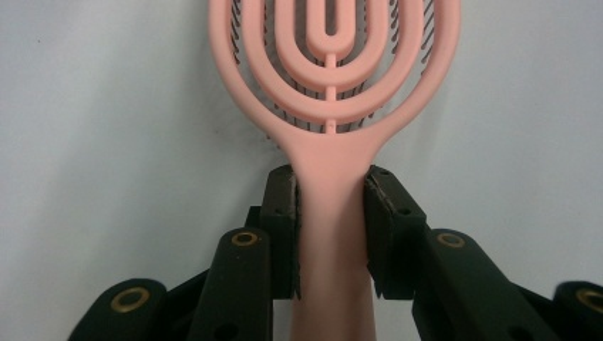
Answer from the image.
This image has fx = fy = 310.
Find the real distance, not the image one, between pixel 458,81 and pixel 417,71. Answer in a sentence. The straight-line distance between pixel 458,81 and pixel 417,71 is 2.7 cm.
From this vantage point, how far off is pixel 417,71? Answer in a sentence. From the lens, pixel 417,71 is about 11.6 cm away.
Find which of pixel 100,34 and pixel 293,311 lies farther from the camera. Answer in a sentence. Between pixel 293,311 and pixel 100,34, the one that lies farther from the camera is pixel 100,34.
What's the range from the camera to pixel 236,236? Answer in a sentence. From the viewpoint of this photo, pixel 236,236 is 6.7 cm away.
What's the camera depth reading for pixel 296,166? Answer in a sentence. As far as I can tell, pixel 296,166 is 8.3 cm from the camera.
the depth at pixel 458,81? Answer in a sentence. Pixel 458,81 is at a depth of 13.0 cm.
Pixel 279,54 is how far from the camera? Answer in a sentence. The range from the camera to pixel 279,54 is 8.2 cm.
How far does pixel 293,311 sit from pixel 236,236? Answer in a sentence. The actual distance between pixel 236,236 and pixel 293,311 is close to 2.7 cm.
